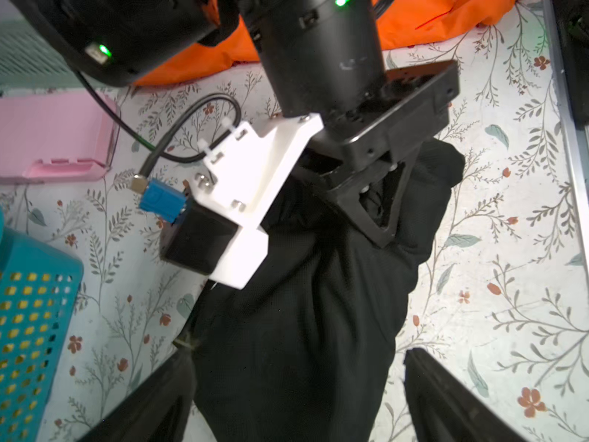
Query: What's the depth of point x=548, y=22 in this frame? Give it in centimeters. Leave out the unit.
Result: 26.2
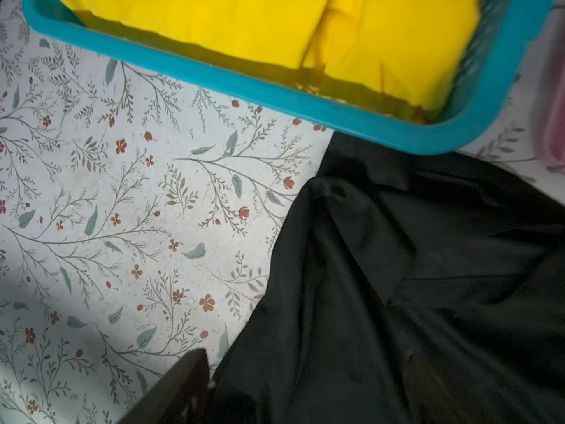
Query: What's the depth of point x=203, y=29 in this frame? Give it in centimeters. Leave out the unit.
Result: 18.7
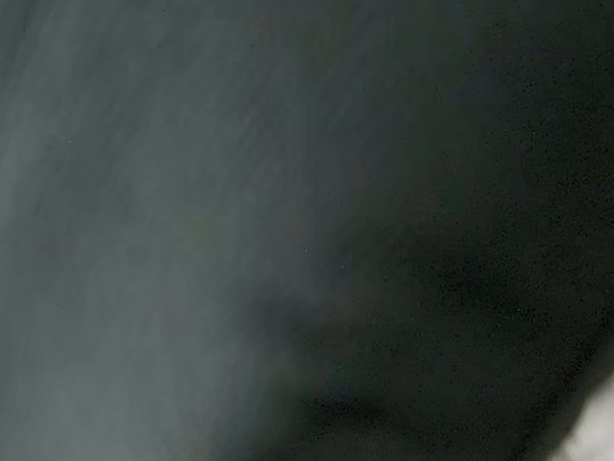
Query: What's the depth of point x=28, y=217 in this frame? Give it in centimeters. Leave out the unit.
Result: 8.6
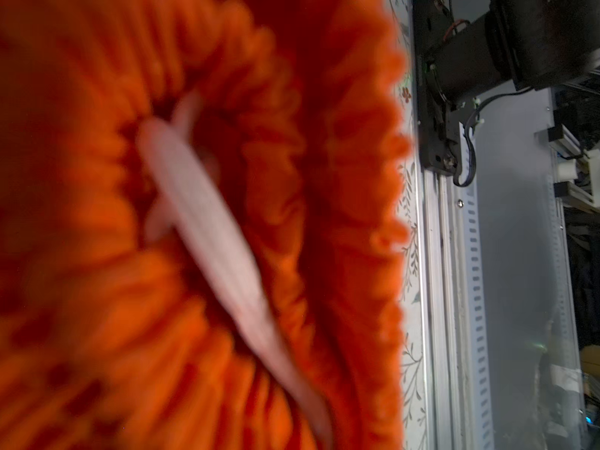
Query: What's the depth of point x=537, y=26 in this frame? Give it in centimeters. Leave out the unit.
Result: 17.4
